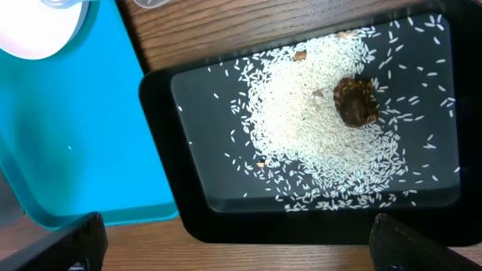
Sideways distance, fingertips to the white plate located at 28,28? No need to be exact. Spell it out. Left by two hundred forty-four millimetres.
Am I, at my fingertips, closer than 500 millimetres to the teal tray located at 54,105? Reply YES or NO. YES.
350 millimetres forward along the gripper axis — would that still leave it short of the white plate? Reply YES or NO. NO.
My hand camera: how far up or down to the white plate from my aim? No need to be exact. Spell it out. Up by thirty-one millimetres.
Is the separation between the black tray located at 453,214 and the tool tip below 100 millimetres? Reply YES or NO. NO.
